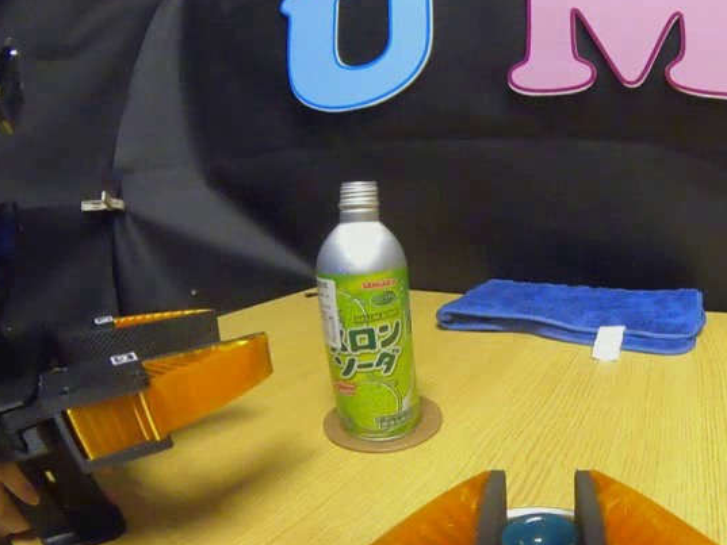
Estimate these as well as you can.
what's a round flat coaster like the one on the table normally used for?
It goes under a drink to protect the table surface from moisture and marks.
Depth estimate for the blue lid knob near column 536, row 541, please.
Around 9.0 centimeters.
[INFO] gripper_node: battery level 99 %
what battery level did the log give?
The log gave a battery level of 99 %.
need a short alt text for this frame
Robot grippers at a wooden table with a green and silver drink bottle and a blue cloth against a black backdrop.
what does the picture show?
A light wood table holds an open green and silver bottle on a brown coaster and a folded blue cloth, with one orange-fingered gripper at the left, another at the bottom around a dark teal rounded object, and large letters on a black backdrop behind.
